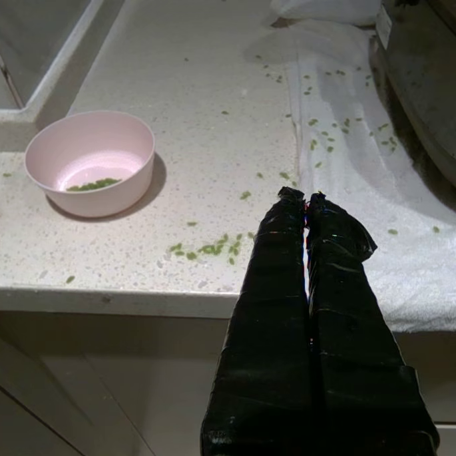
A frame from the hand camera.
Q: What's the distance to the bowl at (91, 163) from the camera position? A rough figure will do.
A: Close to 45cm.
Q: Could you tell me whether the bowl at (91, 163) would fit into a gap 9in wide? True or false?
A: True
